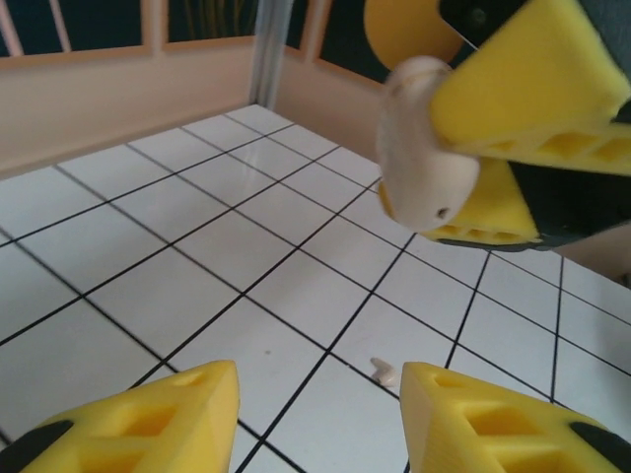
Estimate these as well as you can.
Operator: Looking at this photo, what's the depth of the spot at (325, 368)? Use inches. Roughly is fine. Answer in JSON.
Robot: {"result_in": 13}
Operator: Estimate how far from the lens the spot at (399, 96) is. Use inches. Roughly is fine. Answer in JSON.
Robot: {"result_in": 4}
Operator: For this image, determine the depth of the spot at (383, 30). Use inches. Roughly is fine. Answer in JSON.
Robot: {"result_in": 26}
